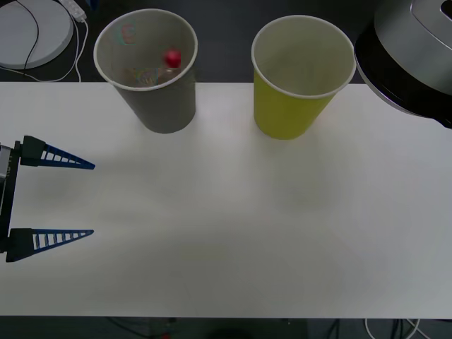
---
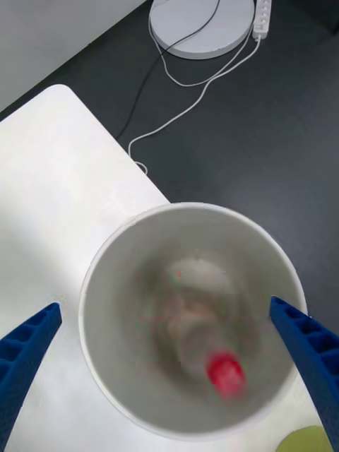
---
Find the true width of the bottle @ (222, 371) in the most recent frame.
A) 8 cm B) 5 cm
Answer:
A
